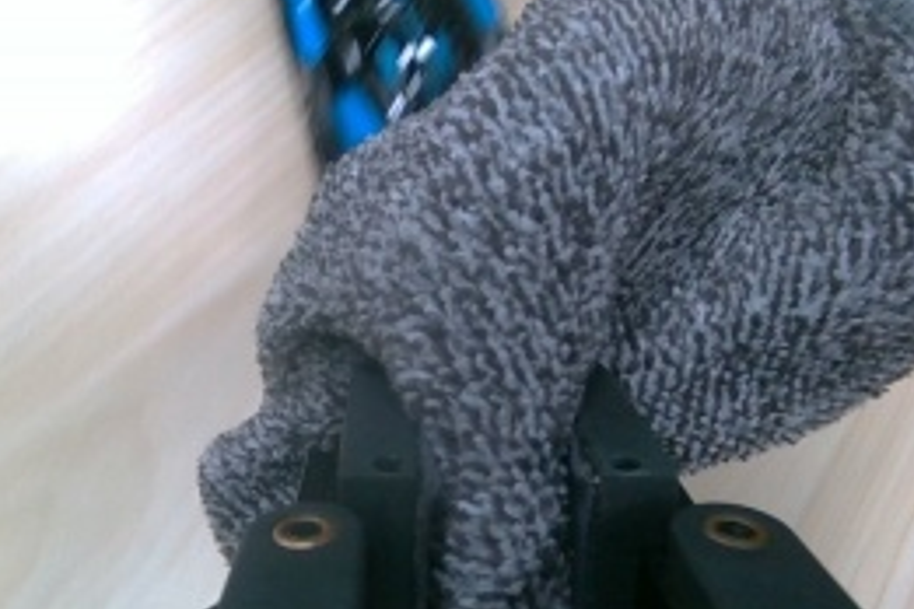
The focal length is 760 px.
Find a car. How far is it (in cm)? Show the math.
Location: (390, 8)
Edges: (292, 55), (495, 1)
Size in the image = √((495 − 292)² + (55 − 1)²) = 210 px
Actual size ≈ 6.3 cm
Depth = focal length × actual size / size in the image = 760 × 6.3 / 210 = 22.8 cm
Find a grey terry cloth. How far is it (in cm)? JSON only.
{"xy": [730, 190], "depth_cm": 10.0}
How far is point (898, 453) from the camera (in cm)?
19.1
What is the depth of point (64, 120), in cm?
24.0
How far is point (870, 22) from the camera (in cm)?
10.1
